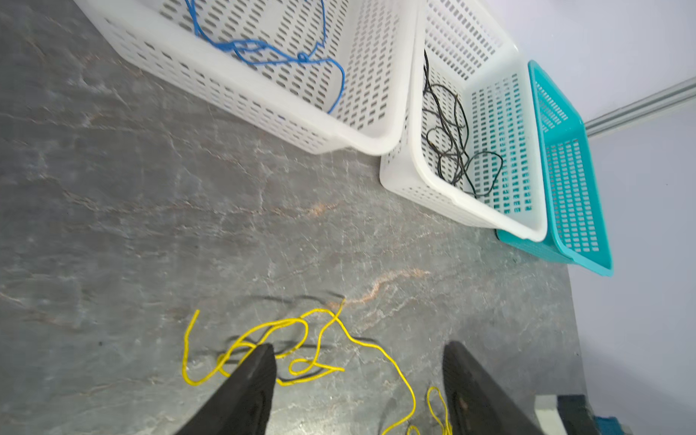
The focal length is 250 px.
Q: Could you check if the spot at pixel [107, 337] is closer to the camera than 400 mm?
[A] Yes
[B] No
A: [A]
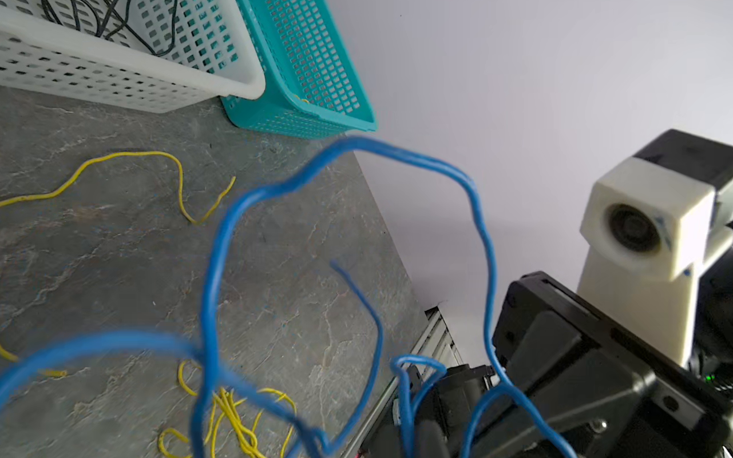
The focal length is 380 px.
Q: Could you check if the spot at pixel [329, 128] is closer to the camera than 300 mm?
[A] No
[B] Yes
A: [A]
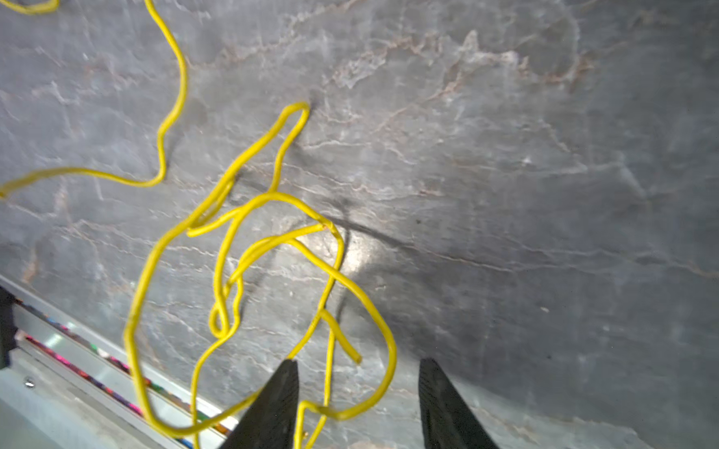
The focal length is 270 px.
Q: Could you check if the spot at pixel [321, 236] is closer to the camera than 50 mm?
[A] Yes
[B] No
A: [B]
